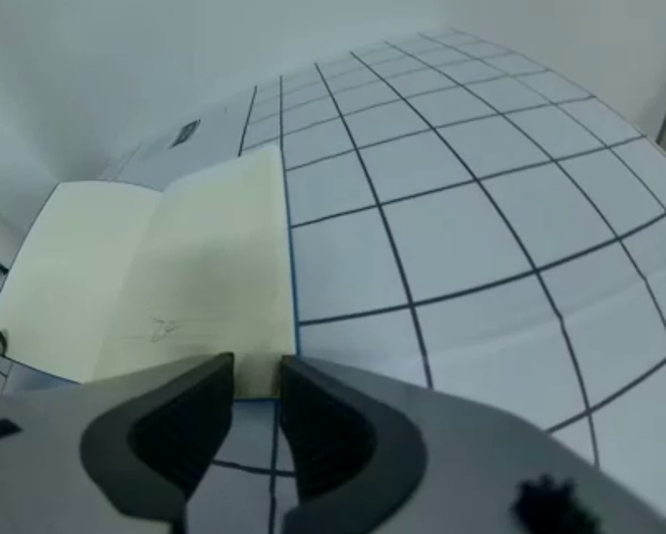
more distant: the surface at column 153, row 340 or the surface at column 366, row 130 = surface at column 366, row 130
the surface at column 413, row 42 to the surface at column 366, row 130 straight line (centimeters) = 29.5
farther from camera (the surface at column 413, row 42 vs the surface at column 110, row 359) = surface at column 413, row 42
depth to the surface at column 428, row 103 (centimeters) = 22.9
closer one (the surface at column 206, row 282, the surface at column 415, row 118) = surface at column 206, row 282
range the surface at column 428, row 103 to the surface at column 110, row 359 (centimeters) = 36.1
